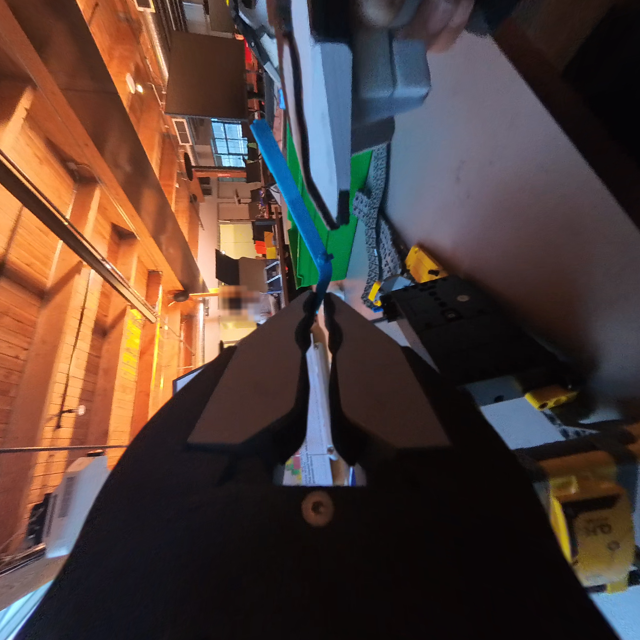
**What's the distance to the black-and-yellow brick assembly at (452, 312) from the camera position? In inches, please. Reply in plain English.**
By my estimate, the black-and-yellow brick assembly at (452, 312) is 7.3 inches from the camera.

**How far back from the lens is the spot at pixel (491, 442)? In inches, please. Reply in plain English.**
From the lens, the spot at pixel (491, 442) is about 2.6 inches away.

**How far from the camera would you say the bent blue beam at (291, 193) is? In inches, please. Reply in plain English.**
The bent blue beam at (291, 193) lies at roughly 5.0 inches from the camera.

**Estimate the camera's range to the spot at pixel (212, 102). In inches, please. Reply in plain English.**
The distance from the camera to the spot at pixel (212, 102) is 43.5 inches.

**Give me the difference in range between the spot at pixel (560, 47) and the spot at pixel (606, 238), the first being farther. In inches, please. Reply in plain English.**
Along the depth axis, the spot at pixel (560, 47) lies beyond the spot at pixel (606, 238) by 1.7 inches.

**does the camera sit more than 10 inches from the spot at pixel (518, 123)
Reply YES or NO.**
NO

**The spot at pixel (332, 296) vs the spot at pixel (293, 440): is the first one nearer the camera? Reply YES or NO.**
NO

